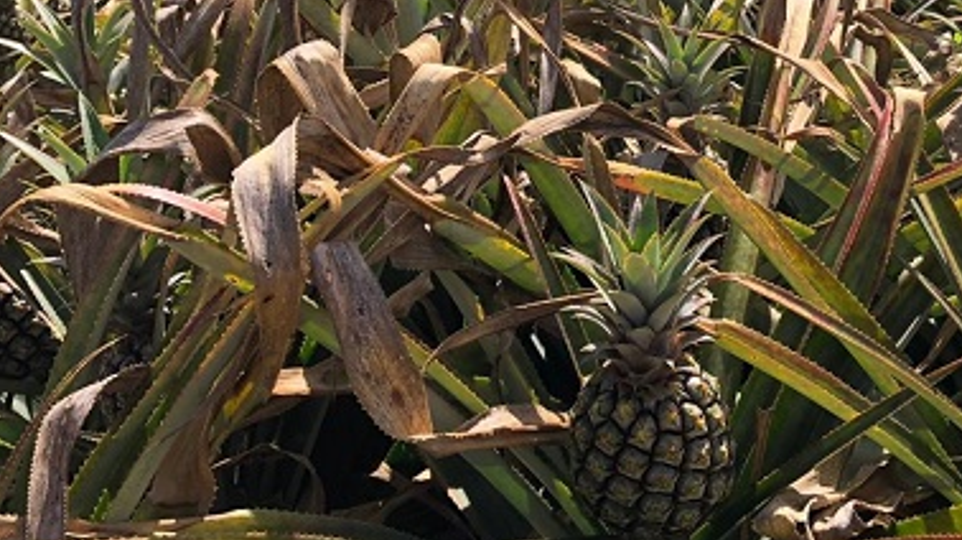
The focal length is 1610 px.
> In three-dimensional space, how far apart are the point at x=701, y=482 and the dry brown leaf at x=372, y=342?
26.0 centimeters
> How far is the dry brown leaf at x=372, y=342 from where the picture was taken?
110.1 centimeters
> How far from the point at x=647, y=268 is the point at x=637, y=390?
9.4 centimeters
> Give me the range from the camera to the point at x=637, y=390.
116.7 centimeters
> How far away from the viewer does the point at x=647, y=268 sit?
114.6 centimeters
